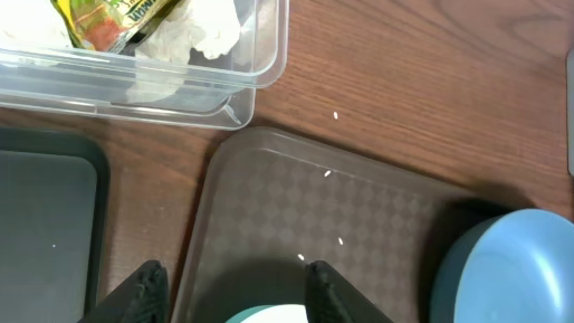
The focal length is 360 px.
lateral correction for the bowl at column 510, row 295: right
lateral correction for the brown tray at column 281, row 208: right
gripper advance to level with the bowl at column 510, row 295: 18.5 centimeters
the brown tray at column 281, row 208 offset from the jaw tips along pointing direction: 17.6 centimeters
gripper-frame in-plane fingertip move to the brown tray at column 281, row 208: 4.0 centimeters to the right / 10.1 centimeters down
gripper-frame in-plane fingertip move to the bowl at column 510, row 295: 27.3 centimeters to the right / 21.1 centimeters down
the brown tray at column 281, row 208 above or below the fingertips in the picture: above
